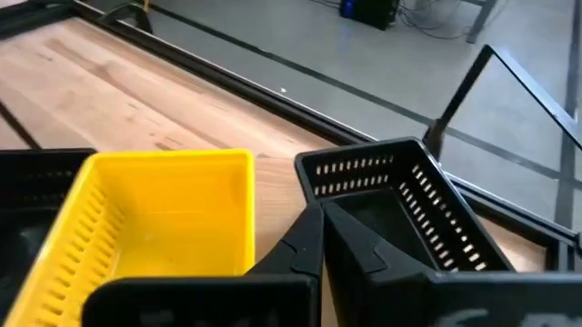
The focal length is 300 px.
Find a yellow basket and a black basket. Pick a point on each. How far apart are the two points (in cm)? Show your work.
Yellow basket: pixel (156, 217), depth ≈ 23.9 cm
Black basket: pixel (383, 180), depth ≈ 29.3 cm
Difference in the image plane ≈ 20.1 cm
Depth difference = 29.3 - 23.9 = 5.4 cm
Total distance = sqrt(difference in the image plane^2 + depth difference^2) = sqrt(20.1^2 + 5.4^2) = 20.8 cm
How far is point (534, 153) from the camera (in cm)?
170.3
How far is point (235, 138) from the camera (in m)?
0.40
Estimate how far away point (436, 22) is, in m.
2.92
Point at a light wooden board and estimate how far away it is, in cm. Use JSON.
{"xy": [94, 94], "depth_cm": 43.6}
